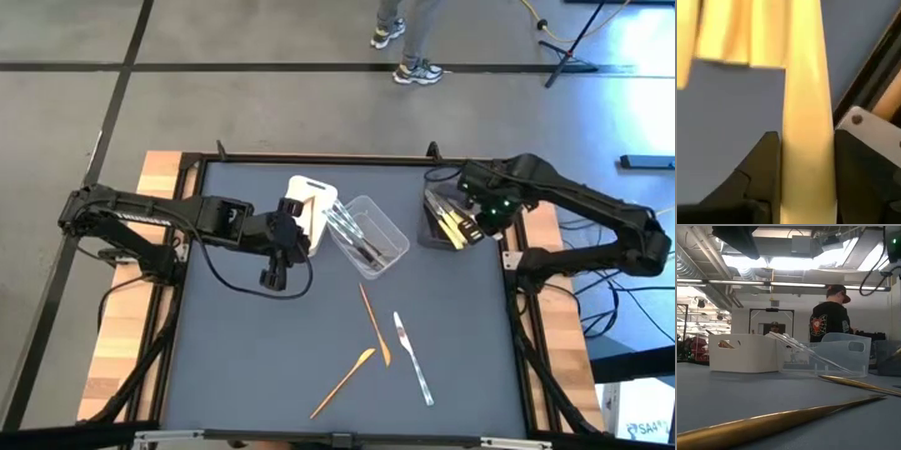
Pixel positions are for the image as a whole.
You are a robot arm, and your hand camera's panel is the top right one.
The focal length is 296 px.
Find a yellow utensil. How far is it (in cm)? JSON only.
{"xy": [807, 93], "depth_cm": 10.0}
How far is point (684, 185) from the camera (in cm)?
28.5
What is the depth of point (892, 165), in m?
0.078
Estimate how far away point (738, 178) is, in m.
0.071
